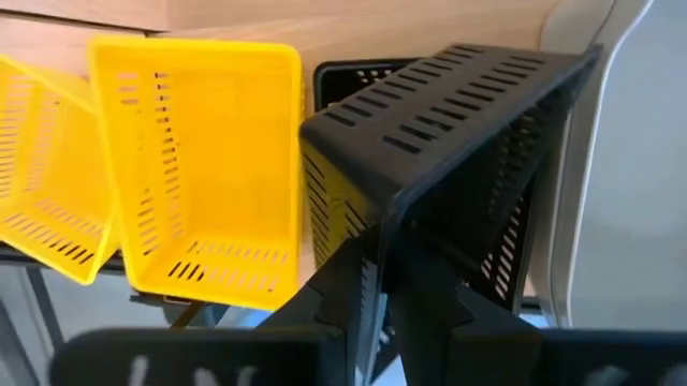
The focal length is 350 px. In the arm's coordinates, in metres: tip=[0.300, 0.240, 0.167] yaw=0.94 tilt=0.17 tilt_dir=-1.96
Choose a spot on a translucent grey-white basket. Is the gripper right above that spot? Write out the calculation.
Translucent grey-white basket: at (633, 182)
Where the gripper would land: (394, 142)
Offset right in the image ≈ 0.153 m
Offset up in the image ≈ -0.021 m
Image right, in the arm's axes = (cos(yaw), sin(yaw)) = (cos(0.94), sin(0.94)) = (0.590, 0.808)
Image up, in the arm's axes = (-sin(yaw), cos(yaw)) = (-0.808, 0.590)
Move = offset right × image right + offset up × image up = 0.153 × (0.590, 0.808) + (-0.021) × (-0.808, 0.590) = (0.107, 0.111) m
Target = tip + move = (0.300, 0.240) + (0.107, 0.111) = (0.407, 0.351) m
Distance to move = √(0.107² + 0.111²) = 0.154 m
Lined up (within 0.02 m)? 0.154 ≥ 0.02, so no
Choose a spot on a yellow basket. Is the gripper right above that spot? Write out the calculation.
Yellow basket: at (209, 161)
Where the gripper would land: (394, 142)
Offset right in the image ≈ -0.132 m
Offset up in the image ≈ -0.019 m
Image right, in the arm's axes = (cos(yaw), sin(yaw)) = (cos(0.94), sin(0.94)) = (0.590, 0.808)
Image up, in the arm's axes = (-sin(yaw), cos(yaw)) = (-0.808, 0.590)
Move = offset right × image right + offset up × image up = -0.132 × (0.590, 0.808) + (-0.019) × (-0.808, 0.590) = (-0.063, -0.118) m
Target = tip + move = (0.300, 0.240) + (-0.063, -0.118) = (0.237, 0.122) m
Distance to move = √((-0.063)² + (-0.118)²) = 0.134 m
Lined up (within 0.02 m)? 0.134 ≥ 0.02, so no
